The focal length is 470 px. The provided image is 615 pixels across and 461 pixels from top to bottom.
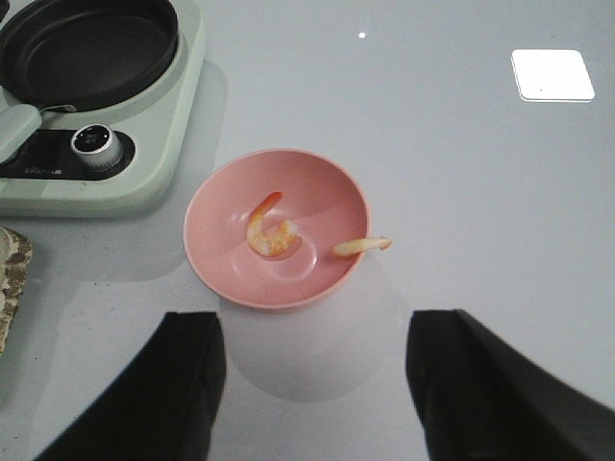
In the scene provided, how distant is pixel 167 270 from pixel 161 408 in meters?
0.324

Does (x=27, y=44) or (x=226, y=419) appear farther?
(x=27, y=44)

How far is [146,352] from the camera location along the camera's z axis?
96 mm

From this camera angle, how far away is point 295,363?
0.348m

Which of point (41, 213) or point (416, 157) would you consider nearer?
point (41, 213)

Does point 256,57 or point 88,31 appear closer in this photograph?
point 88,31

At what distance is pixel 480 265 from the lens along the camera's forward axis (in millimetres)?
382

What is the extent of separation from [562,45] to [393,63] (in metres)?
0.182

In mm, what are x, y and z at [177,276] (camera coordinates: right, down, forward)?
(-104, 47, 389)

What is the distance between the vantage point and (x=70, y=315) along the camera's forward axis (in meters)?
0.373

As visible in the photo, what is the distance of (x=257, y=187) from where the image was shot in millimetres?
392

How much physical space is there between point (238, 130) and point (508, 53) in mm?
299

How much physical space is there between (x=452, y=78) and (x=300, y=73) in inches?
6.22

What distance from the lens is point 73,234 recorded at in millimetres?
410

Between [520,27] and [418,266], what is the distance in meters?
0.326

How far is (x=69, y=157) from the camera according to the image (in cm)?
37.6

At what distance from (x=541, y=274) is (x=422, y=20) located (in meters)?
0.321

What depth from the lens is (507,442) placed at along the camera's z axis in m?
0.075

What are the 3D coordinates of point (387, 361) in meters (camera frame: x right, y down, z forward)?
(0.060, 0.103, 0.346)

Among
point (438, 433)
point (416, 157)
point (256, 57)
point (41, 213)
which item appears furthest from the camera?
point (256, 57)

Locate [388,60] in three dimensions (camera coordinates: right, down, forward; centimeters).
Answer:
(9.0, -17.1, 51.1)

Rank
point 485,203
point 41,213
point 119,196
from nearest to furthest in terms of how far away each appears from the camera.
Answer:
point 119,196 → point 41,213 → point 485,203

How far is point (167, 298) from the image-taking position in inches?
14.92
